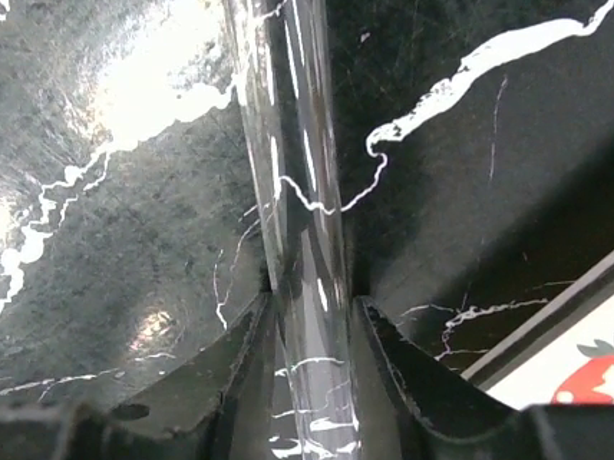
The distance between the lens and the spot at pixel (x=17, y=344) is 17 centimetres.
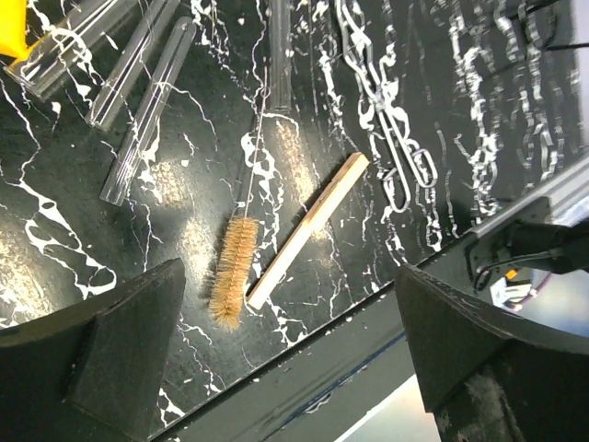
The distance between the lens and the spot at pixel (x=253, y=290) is 32 centimetres.
